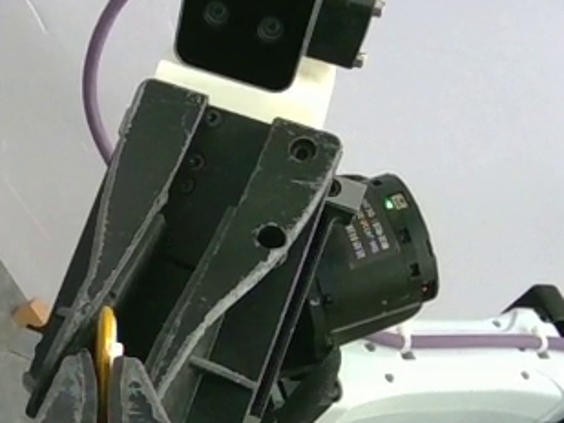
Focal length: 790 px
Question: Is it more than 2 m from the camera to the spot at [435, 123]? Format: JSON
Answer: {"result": false}

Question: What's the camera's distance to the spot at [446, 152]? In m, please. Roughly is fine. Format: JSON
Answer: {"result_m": 0.79}

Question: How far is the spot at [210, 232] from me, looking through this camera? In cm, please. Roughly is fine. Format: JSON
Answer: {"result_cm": 24}

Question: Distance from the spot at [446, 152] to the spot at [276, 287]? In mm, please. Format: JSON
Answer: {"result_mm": 583}

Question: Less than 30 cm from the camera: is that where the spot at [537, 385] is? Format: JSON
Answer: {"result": false}

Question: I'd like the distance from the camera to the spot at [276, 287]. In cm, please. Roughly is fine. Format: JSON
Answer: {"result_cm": 23}

